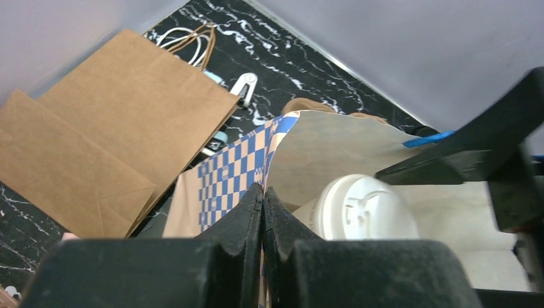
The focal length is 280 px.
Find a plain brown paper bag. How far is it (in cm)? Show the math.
Position in the image: (67, 176)
Opposite edges: (38, 207), (86, 138)
Apparent size = √((86 - 38)² + (207 - 138)²) = 84 px
Physical size ≈ 11.5 cm
Depth = focal length × physical size / apparent size = 280 × 11.5 / 84 = 38.3 cm
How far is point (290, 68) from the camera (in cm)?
59.6
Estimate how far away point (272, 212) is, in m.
0.100
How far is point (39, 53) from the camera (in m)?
0.401
